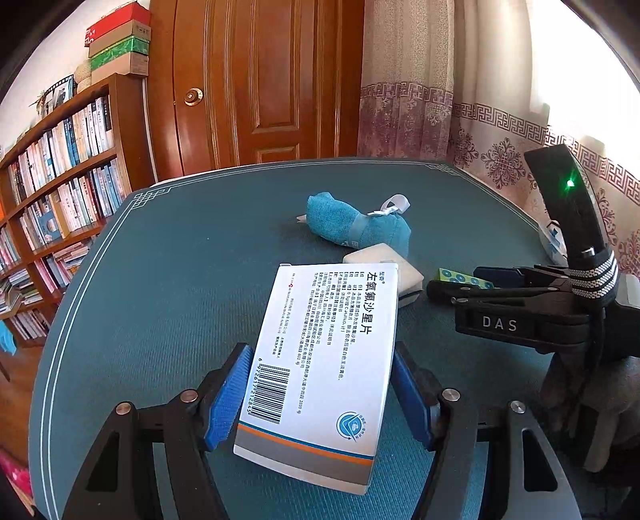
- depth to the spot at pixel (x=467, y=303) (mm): 124
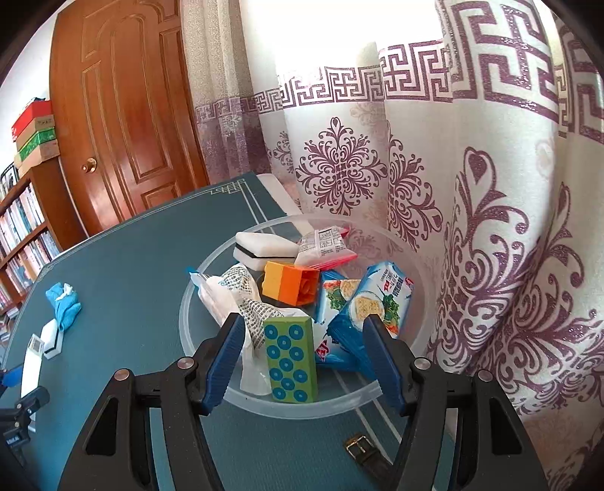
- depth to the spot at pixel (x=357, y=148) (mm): 287
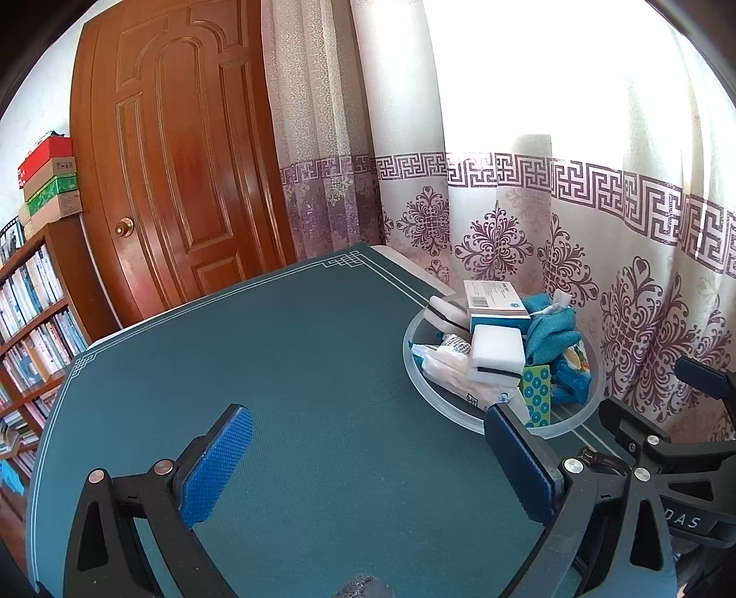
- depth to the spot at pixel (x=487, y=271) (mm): 389
